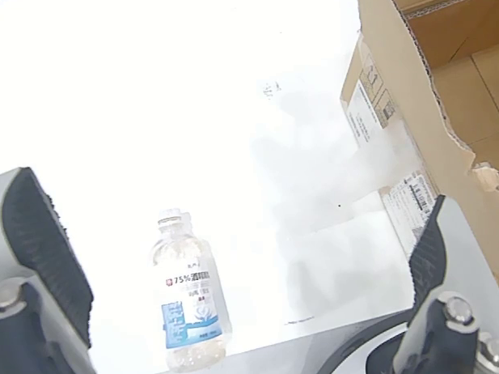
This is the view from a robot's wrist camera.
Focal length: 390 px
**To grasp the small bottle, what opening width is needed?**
Approximately 73 millimeters.

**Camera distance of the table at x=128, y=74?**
Approximately 497 millimeters.

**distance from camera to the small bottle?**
Approximately 423 millimeters.

